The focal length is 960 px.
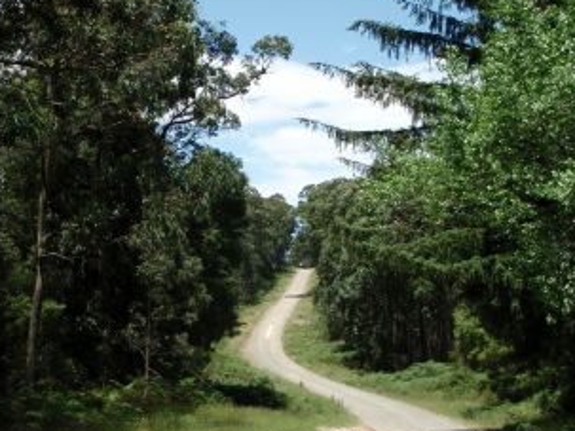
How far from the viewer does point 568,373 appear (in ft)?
78.1

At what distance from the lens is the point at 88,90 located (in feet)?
65.6

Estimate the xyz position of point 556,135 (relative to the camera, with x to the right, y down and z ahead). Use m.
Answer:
(5.28, -1.56, 18.76)

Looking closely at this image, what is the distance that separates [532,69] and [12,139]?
10526 mm

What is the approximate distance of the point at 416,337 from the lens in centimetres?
7929

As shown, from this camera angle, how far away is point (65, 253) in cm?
3313

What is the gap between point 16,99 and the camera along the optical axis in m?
19.8

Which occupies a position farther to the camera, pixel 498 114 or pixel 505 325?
pixel 505 325

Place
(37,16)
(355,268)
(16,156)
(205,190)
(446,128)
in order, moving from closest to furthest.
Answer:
1. (37,16)
2. (446,128)
3. (16,156)
4. (205,190)
5. (355,268)

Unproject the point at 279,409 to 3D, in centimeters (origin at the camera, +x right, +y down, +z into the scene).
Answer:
(-26, 652, 3216)

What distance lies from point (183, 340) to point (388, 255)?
20.0 metres

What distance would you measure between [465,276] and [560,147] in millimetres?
4576

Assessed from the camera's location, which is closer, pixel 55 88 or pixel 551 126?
pixel 551 126

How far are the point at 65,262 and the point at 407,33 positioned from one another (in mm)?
15041

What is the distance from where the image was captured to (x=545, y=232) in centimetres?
1910

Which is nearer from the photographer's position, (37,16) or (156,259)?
(37,16)

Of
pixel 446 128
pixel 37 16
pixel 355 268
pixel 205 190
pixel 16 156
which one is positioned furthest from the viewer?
pixel 355 268

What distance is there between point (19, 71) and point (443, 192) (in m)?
9.60

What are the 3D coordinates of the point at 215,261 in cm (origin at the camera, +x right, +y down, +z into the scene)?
(-393, 248, 5209)

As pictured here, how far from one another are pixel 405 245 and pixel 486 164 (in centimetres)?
464

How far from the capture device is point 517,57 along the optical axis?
19.7m

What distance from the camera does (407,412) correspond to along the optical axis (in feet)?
132

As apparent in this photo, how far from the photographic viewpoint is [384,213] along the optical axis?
87.2ft
